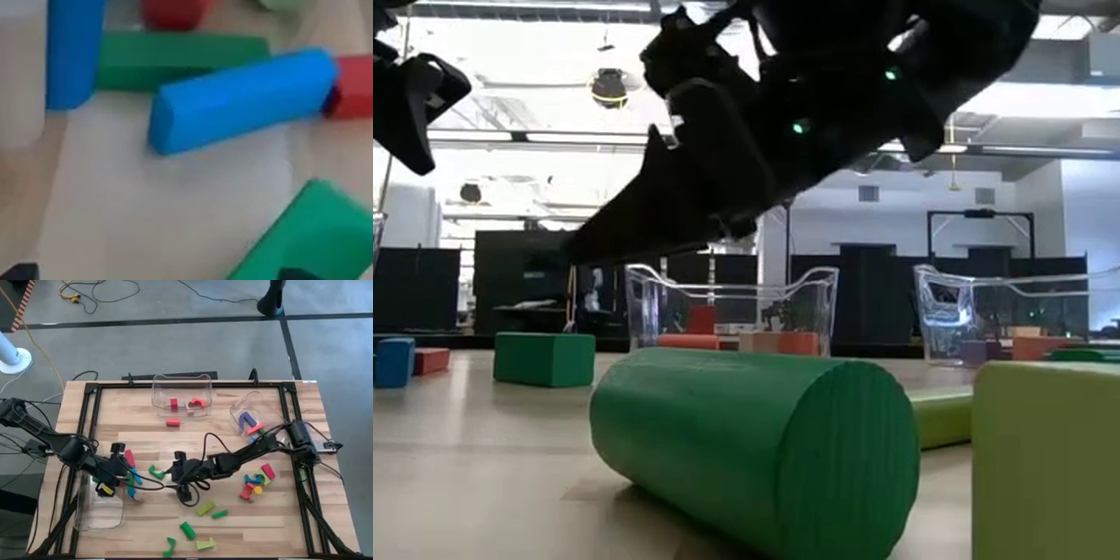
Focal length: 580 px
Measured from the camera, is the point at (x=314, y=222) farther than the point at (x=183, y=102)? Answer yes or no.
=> No
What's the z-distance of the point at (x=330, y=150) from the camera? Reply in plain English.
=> Relative to the camera, the point at (x=330, y=150) sits at a depth of 242 mm.
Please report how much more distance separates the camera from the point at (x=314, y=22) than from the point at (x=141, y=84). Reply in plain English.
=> The distance from the camera to the point at (x=314, y=22) exceeds that to the point at (x=141, y=84) by 59 mm.
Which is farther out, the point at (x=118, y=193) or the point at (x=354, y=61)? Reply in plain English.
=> Between the point at (x=118, y=193) and the point at (x=354, y=61), the greater distance from the camera belongs to the point at (x=354, y=61).
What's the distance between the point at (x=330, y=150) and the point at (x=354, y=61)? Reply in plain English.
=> The point at (x=330, y=150) and the point at (x=354, y=61) sit about 42 mm from each other.
